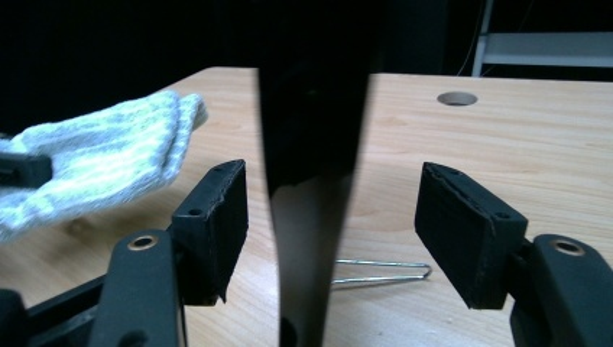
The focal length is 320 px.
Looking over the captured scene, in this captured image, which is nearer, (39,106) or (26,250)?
(26,250)

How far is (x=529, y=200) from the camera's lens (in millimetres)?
252

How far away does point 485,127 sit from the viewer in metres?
0.351

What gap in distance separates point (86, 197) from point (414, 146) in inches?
11.79

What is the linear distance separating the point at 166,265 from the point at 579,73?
220.3cm

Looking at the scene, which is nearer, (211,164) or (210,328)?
(210,328)

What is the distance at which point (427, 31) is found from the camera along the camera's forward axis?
57.28 inches

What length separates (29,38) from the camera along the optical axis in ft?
2.790

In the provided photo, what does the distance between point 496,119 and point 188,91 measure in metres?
0.517

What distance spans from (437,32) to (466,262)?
1600 mm

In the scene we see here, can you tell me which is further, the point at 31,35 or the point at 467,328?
the point at 31,35

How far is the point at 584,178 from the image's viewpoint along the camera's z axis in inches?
10.38

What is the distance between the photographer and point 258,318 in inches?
7.88

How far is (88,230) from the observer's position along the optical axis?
0.298 meters

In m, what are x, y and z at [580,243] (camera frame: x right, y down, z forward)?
(0.057, 0.015, 0.065)

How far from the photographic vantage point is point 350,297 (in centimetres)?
20.4

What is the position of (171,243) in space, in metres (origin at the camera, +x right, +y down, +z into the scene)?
(-0.030, 0.015, 0.069)

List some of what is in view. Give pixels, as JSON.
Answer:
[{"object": "thin wire stand", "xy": [383, 271]}]
